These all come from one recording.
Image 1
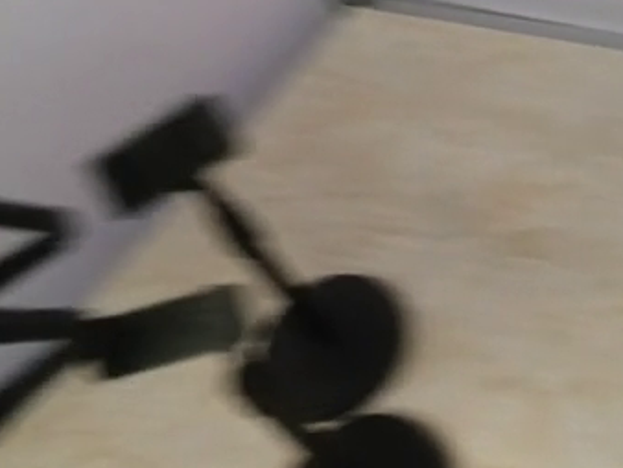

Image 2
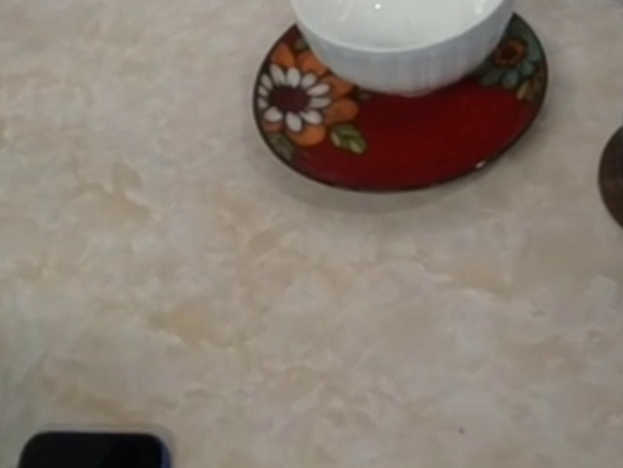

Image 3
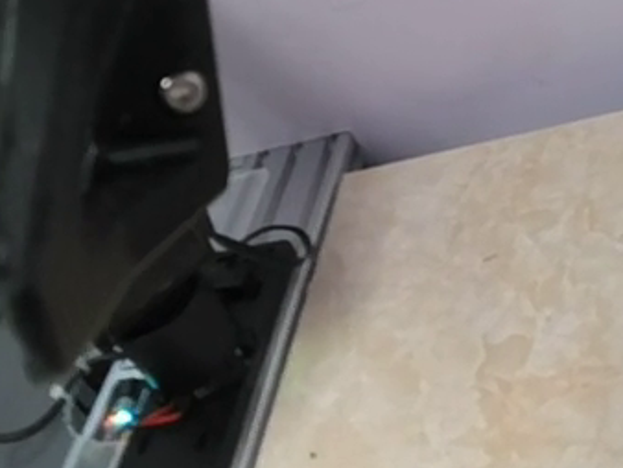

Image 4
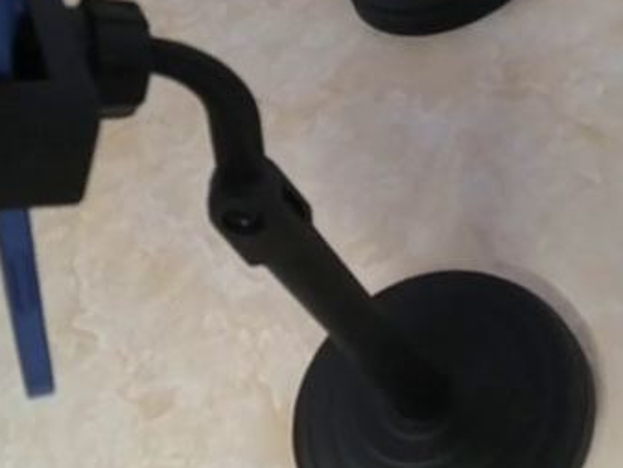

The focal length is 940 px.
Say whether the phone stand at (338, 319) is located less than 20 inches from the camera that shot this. Yes
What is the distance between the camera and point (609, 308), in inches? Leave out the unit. 13.2
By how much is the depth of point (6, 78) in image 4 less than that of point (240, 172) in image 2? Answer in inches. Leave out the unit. 13.5
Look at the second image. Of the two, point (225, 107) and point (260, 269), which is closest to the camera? point (260, 269)
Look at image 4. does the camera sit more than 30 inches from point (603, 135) No
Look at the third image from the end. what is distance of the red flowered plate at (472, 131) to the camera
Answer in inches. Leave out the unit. 18.9
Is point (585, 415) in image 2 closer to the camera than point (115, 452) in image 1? Yes
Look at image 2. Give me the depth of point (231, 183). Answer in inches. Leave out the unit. 19.8
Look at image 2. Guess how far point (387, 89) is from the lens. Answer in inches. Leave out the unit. 18.3
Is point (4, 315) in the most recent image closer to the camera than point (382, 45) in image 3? Yes
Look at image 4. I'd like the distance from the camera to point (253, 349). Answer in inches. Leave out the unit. 15.8
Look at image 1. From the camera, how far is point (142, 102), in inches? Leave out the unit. 33.2
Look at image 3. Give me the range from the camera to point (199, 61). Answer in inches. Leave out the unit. 5.6
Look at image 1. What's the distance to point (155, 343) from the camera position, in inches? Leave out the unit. 16.1
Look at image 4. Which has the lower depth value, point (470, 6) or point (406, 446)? point (406, 446)
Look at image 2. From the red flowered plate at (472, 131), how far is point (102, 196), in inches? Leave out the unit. 8.1
